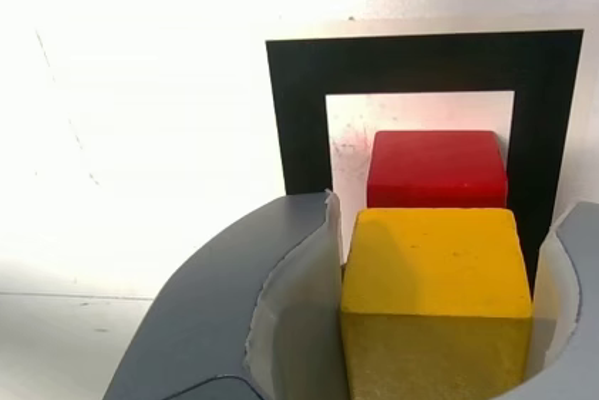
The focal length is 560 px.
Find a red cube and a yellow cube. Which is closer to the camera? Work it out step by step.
Red cube: pixel (438, 168), depth: about 16.5 cm
Yellow cube: pixel (431, 308), depth: about 11.2 cm
Depths: 11.2 < 16.5
Closer to the camera: yellow cube
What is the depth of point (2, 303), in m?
0.265
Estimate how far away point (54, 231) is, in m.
0.235
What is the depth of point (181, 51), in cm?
18.4
